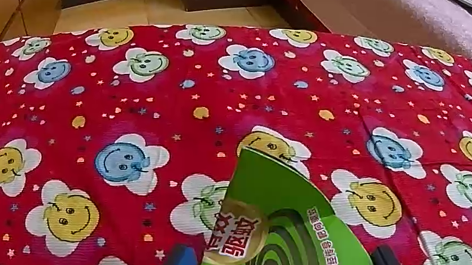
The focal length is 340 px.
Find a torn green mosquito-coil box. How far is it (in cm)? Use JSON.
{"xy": [290, 262], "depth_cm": 11.4}
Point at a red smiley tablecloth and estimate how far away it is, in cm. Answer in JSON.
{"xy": [126, 109], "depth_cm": 17.6}
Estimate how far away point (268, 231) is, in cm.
12.3
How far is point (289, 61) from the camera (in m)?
0.232
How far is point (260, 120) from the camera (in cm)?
18.6
